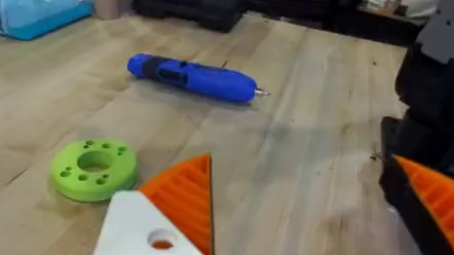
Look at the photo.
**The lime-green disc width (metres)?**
0.086 meters

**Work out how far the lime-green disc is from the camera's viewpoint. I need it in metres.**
0.424 meters

